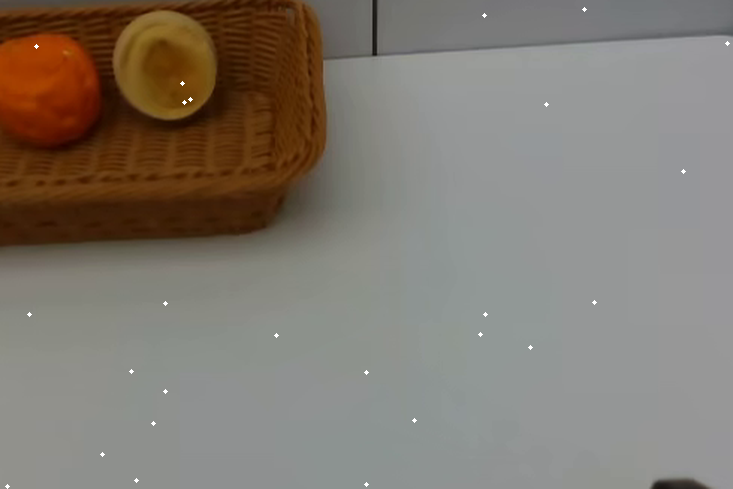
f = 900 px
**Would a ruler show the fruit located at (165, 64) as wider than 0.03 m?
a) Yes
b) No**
a

